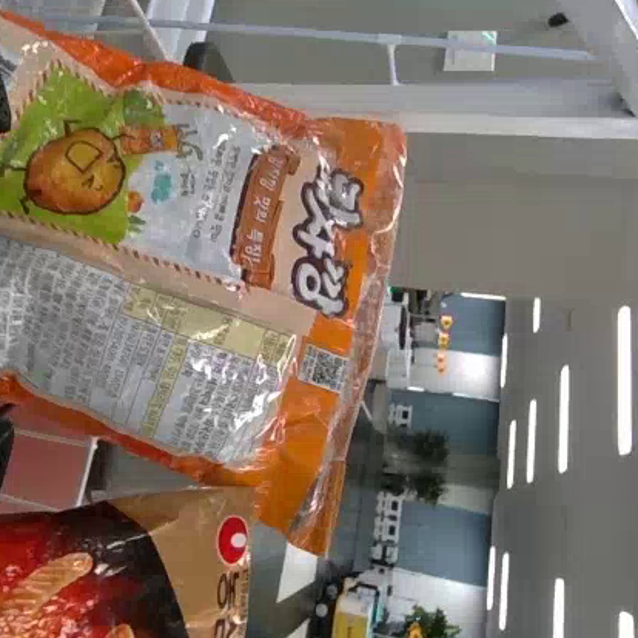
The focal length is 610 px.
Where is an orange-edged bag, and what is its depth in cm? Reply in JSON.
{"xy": [147, 265], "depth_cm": 20.8}
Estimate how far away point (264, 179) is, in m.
0.223
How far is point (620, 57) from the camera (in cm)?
20.8
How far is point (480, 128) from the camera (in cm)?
26.1
